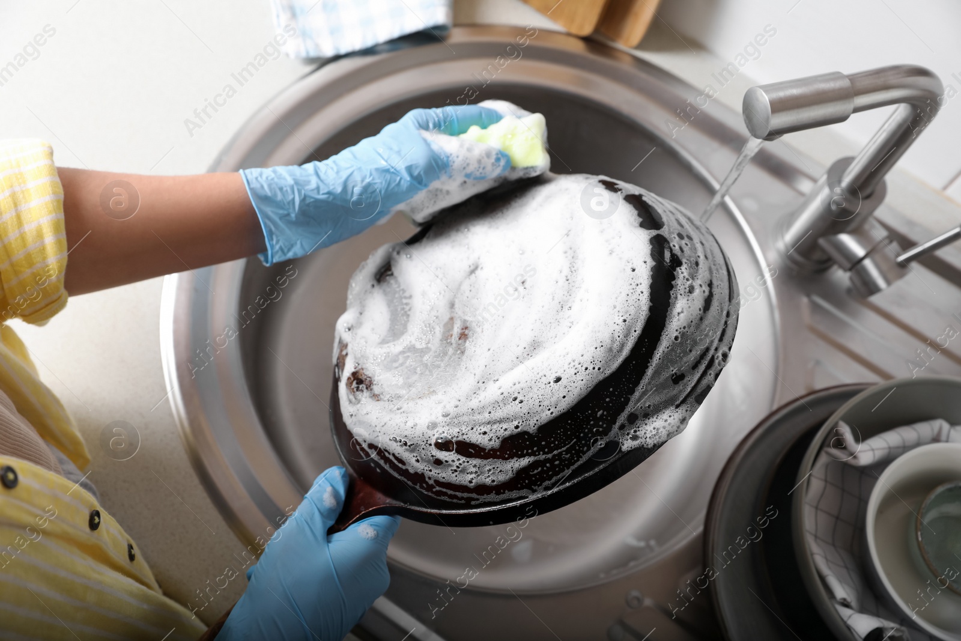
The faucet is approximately 0.17 meters in width.
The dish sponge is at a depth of 0.52 meters.
